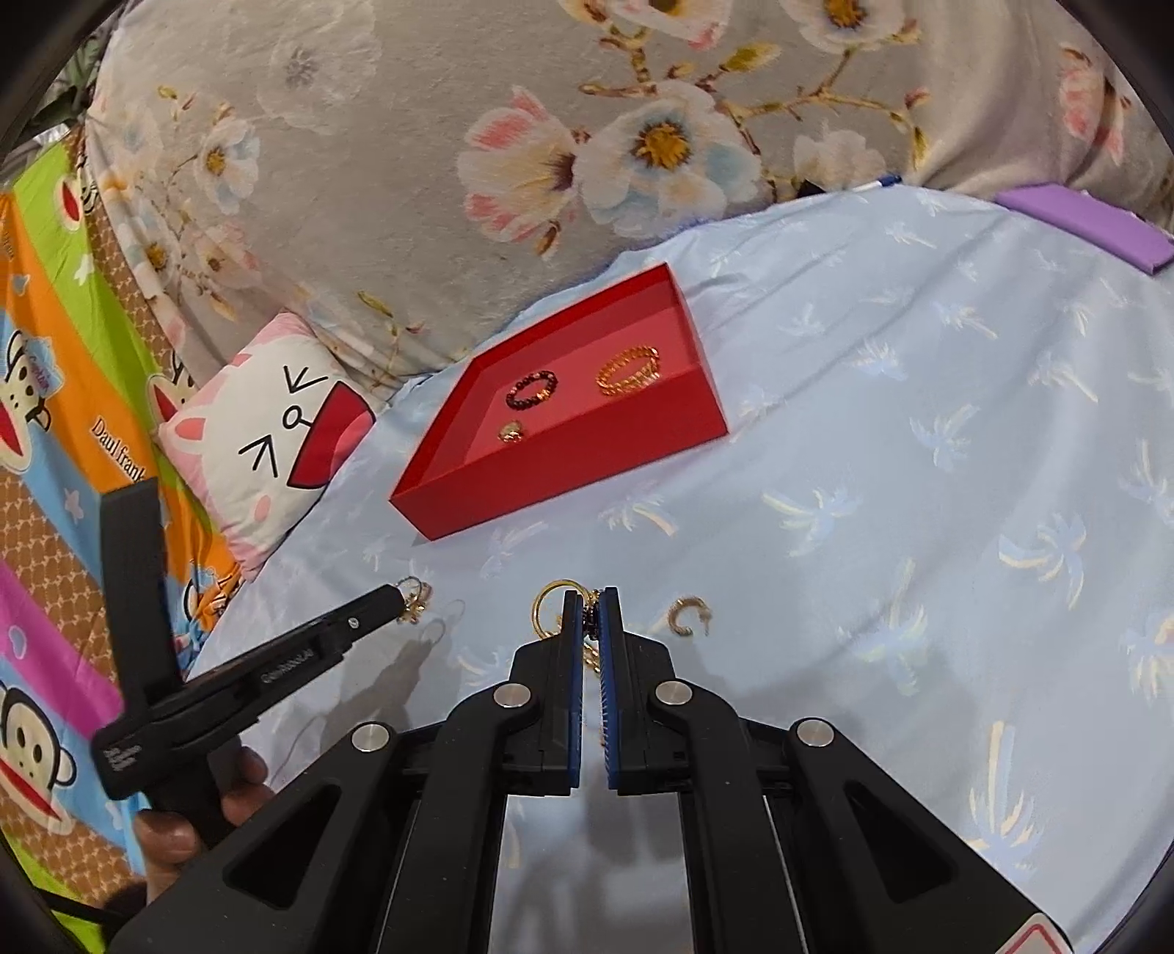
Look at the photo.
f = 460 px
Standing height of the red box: 4.8 cm
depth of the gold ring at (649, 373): 35.0 cm
